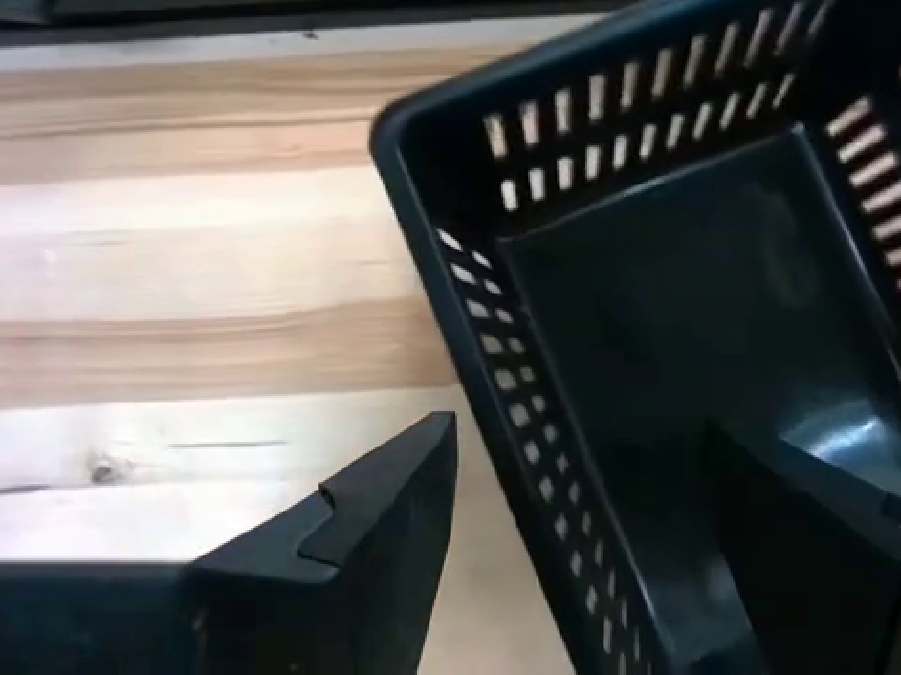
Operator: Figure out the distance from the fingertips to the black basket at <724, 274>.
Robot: 7.1 centimeters
